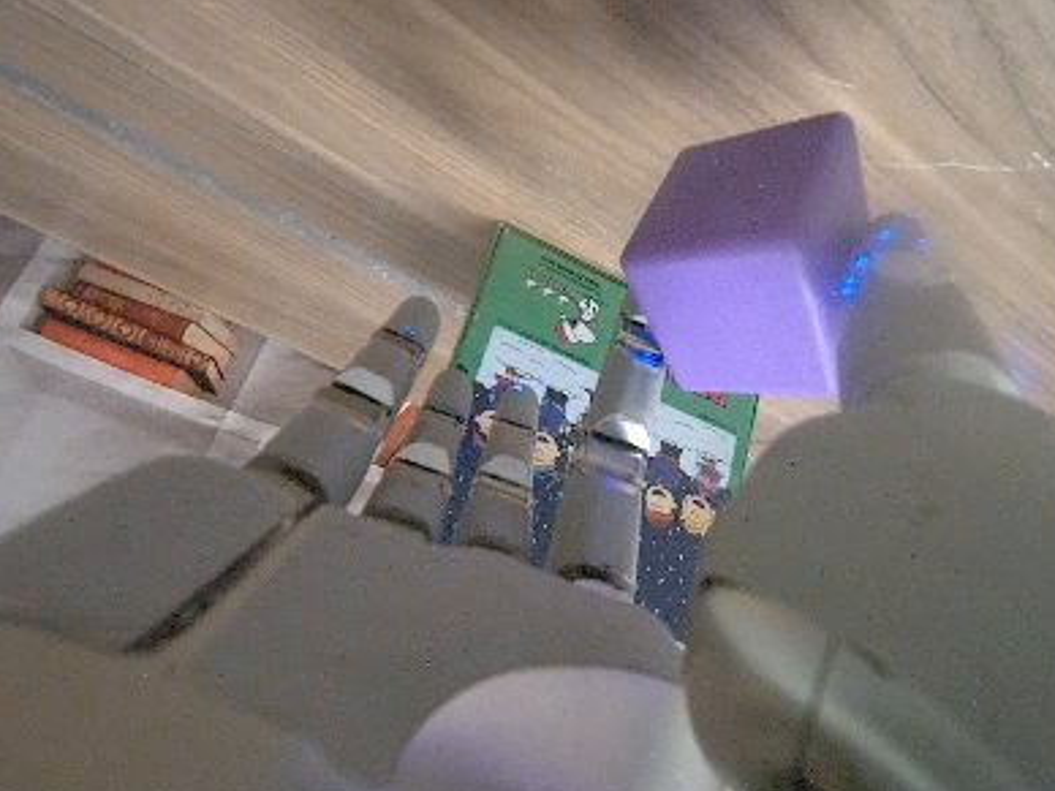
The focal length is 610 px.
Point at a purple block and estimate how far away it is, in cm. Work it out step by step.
Location: (746, 232)
Opposite edges: (624, 254), (849, 254)
Span in the image = 849 − 624 = 225 px
Actual span ≈ 4.4 cm
Depth = focal length × actual span ÷ span in the image = 610 × 4.4 ÷ 225 = 11.9 cm
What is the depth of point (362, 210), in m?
0.316
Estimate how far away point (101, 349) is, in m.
0.520
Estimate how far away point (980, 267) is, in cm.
22.2
